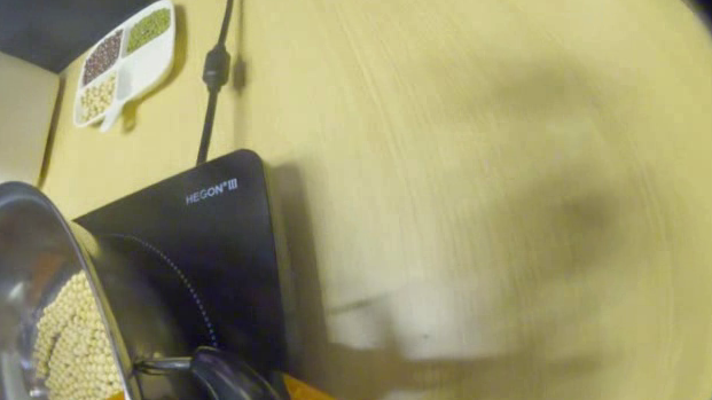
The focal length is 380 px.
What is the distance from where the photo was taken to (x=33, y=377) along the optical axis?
173 millimetres

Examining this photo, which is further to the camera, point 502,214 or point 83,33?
point 83,33

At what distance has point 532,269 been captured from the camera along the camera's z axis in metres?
0.156

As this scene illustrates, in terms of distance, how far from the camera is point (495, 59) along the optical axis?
187 mm

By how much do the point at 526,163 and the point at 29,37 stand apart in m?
0.565

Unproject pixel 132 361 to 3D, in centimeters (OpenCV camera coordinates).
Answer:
(-6.2, 5.5, 8.3)

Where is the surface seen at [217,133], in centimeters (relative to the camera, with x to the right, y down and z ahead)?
(-9.3, -5.4, 23.7)

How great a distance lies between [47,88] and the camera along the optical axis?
0.364m

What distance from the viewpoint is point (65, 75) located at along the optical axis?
0.387 metres

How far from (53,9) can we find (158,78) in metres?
0.254

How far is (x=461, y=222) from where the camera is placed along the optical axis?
16.9 cm

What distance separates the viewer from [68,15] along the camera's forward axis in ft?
1.027

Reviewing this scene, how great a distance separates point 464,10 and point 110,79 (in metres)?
0.330

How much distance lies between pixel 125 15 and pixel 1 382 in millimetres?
509

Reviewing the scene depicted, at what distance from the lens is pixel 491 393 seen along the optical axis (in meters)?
0.142

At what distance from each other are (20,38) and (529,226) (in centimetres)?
58.7

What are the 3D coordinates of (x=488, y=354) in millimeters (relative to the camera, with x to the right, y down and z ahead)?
(67, 74, 148)

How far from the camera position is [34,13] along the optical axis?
27.4 cm

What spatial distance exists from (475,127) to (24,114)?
518mm
